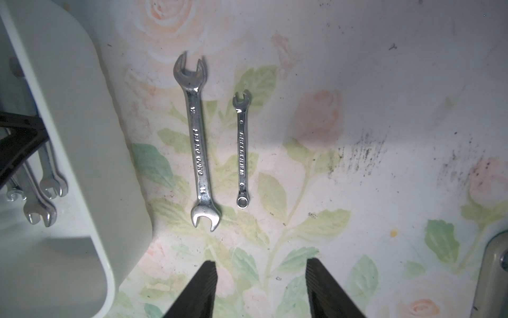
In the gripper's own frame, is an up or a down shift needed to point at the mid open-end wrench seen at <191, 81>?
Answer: up
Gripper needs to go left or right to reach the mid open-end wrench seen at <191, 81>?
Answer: left
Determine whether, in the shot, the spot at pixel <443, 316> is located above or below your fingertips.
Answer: below
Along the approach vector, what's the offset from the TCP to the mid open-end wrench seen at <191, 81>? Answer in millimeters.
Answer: 103 millimeters
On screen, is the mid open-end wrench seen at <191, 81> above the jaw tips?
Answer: yes
